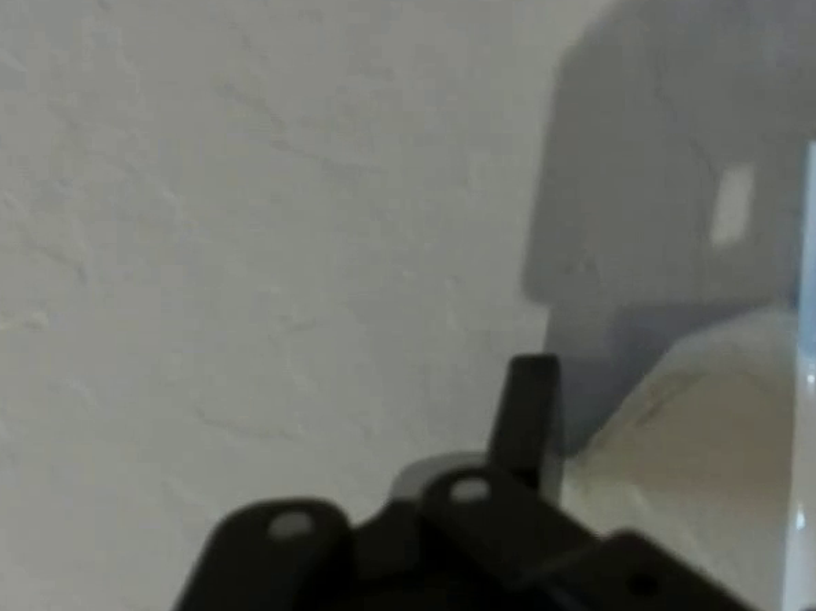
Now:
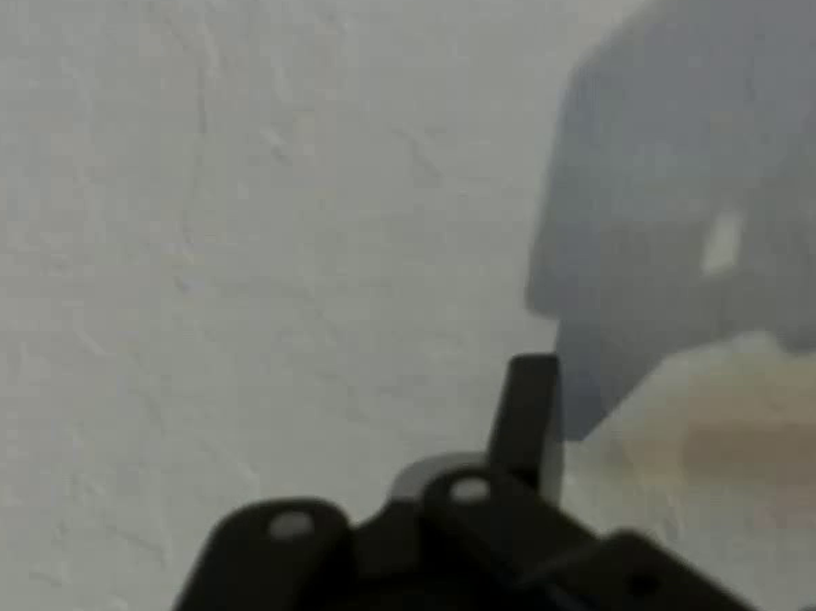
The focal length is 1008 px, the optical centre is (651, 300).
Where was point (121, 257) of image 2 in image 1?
out of view
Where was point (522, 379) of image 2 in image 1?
on the gripper
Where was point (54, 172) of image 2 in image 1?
out of view
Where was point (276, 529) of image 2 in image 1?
on the gripper
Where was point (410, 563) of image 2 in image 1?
on the gripper
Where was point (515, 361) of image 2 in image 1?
on the gripper
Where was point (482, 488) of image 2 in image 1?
on the gripper
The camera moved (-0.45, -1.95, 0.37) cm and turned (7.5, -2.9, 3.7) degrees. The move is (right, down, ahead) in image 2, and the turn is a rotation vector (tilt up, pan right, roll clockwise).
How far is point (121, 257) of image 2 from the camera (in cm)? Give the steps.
In image 1: out of view, so can't triangulate
Depth ≈ 18.4 cm
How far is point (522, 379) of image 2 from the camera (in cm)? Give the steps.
In image 1: it moves with the camera, so can't triangulate
Depth ≈ 14.4 cm
